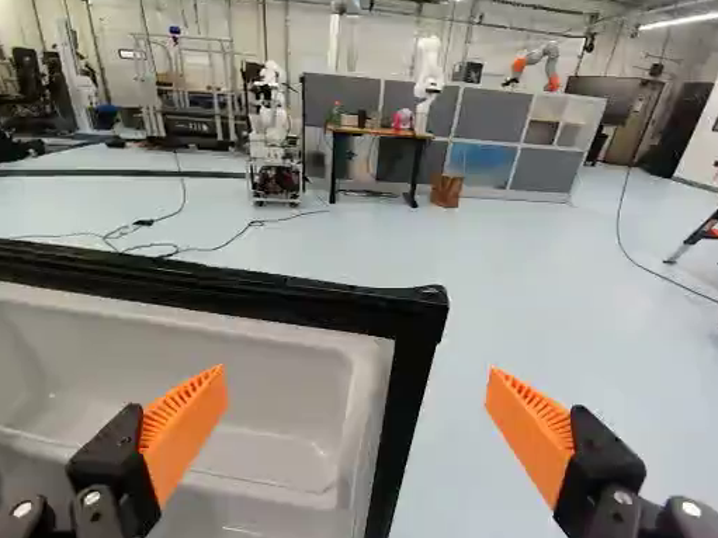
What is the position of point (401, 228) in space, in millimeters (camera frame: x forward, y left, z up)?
(3008, -374, 349)

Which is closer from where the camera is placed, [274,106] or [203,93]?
[274,106]

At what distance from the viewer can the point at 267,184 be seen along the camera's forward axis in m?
3.23

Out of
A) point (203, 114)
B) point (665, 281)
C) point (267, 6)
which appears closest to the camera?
point (665, 281)

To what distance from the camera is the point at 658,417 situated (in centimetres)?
123.6

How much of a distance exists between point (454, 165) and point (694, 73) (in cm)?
743.3

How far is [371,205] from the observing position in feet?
11.80

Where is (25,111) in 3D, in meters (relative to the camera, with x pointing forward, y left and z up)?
(5.790, 5.657, 2.668)

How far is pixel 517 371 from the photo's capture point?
4.670ft

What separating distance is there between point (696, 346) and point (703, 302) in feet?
2.31

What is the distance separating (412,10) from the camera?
7.03 meters

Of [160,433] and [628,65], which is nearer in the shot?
[160,433]

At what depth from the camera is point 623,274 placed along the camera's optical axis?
8.136 feet

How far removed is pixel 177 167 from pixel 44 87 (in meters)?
4.20

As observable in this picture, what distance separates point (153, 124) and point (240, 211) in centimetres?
346.7

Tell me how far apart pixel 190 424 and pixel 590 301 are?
2.45 metres

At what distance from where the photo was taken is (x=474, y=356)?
149.1 cm

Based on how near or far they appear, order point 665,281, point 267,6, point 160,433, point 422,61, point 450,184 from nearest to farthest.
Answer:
point 160,433
point 665,281
point 422,61
point 450,184
point 267,6

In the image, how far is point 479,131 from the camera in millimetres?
3938

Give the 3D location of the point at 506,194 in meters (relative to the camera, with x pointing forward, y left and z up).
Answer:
(4.283, -1.846, 0.916)

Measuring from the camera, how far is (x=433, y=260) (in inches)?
95.03

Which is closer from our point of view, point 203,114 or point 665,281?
point 665,281

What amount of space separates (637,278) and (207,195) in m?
3.77
